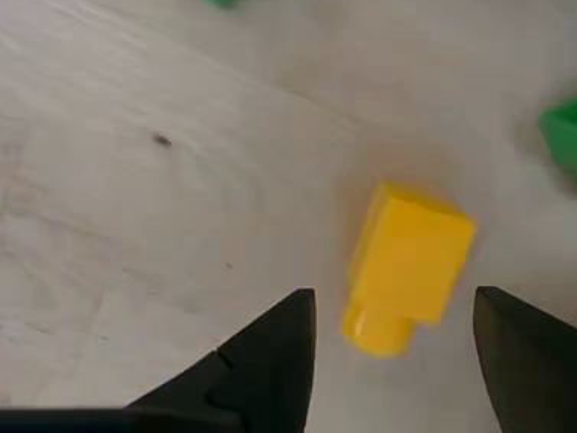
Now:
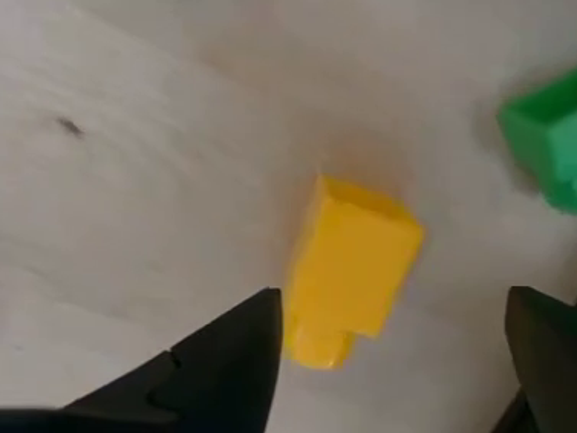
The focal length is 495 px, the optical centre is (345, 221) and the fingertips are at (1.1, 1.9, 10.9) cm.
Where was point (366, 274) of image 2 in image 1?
[425, 265]
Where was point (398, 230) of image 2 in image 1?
[452, 228]
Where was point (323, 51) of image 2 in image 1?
[383, 70]
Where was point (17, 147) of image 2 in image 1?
[117, 159]
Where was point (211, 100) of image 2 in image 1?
[286, 117]
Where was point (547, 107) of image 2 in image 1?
out of view
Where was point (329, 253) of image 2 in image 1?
[392, 246]
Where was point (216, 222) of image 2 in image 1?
[287, 224]
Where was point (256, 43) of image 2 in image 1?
[325, 65]
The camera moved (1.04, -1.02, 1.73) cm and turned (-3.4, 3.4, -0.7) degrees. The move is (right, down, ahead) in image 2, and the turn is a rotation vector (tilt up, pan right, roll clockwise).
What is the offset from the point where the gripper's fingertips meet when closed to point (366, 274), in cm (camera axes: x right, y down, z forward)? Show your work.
Same point in image 1: (425, 265)
Lens distortion: small
Without the rotation = (425, 265) rotated by (3.4, -3.4, 0.7) degrees = (395, 236)
Disparity in y = 236 - 274 = -38 px
Pixels from centre = 236 - 221 = 15 px
Depth = (focal length × move down - pixels from centre × move ahead) / disparity = (495 × (-1.02) - 15 × 1.73) / (-38) = (-504.9 - 25.95) / (-38) = -530.85 / (-38) = 14.0 cm
Right of the camera = (x - centre x) × depth / focal length = (366 - 345) × 14.0 / 495 = 0.6 cm
Down from the camera = (y - centre y) × depth / focal length = (274 - 221) × 14.0 / 495 = 1.5 cm
From the fingertips = (right, down, depth) - fingertips = (0.6, 1.5, 14.0) - (1.1, 1.9, 10.9) = (-0.5, -0.4, 3.1) cm
Between the fingers? no
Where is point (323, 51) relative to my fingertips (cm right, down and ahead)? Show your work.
Same point in image 1: (383, 70)
Lens distortion: small
Without the rotation = (383, 70) rotated by (3.4, -3.4, 0.7) degrees = (356, 38)
Disparity in x = 356 - 323 = 33 px
Pixels from centre = 356 - 345 = 11 px
Depth = (focal length × move right - pixels from centre × move ahead) / disparity = (495 × 1.04 - 11 × 1.73) / 33 = (514.8 - 19.03) / 33 = 495.77 / 33 = 15.0 cm
Right of the camera = (x - centre x) × depth / focal length = (323 - 345) × 15.0 / 495 = -0.7 cm
Down from the camera = (y - centre y) × depth / focal length = (51 - 221) × 15.0 / 495 = -5.2 cm
From the fingertips = (right, down, depth) - fingertips = (-0.7, -5.2, 15.0) - (1.1, 1.9, 10.9) = (-1.8, -7.1, 4.1) cm
Between the fingers? no
